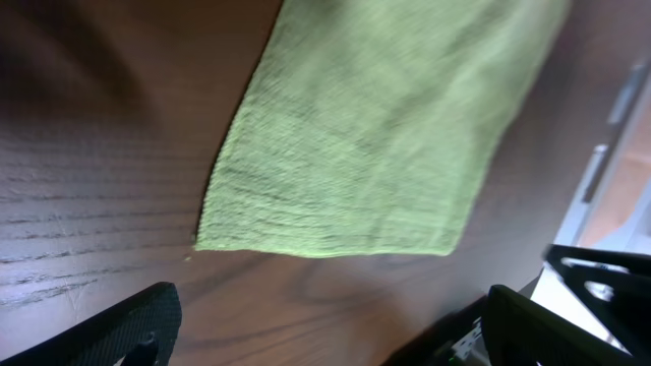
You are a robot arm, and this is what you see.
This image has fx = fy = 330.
<question>Does the cloth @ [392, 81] lie left or right of the jaws?</question>
<answer>right</answer>
<question>tcp to the cloth along the approach axis, how far</question>
<answer>6 inches</answer>
